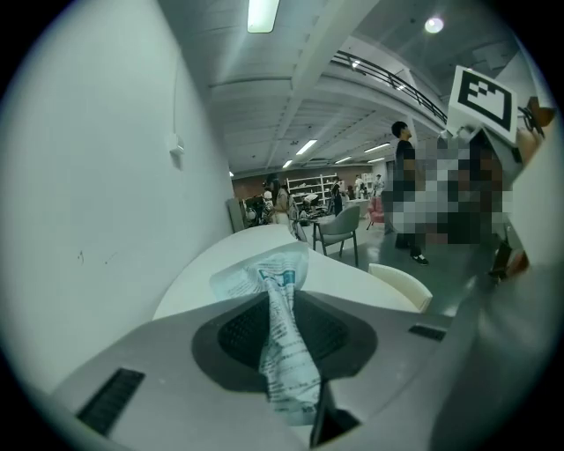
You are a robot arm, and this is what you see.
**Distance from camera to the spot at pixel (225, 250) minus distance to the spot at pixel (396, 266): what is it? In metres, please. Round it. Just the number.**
-0.6

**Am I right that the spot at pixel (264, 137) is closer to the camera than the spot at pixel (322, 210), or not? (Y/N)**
Y.

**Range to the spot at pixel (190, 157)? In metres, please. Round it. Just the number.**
0.7

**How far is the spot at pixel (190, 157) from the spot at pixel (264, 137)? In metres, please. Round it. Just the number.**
3.0

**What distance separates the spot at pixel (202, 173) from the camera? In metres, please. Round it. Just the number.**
0.9

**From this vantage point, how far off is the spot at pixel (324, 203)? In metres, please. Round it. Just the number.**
4.9

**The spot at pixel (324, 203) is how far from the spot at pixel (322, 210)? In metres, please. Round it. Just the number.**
0.3

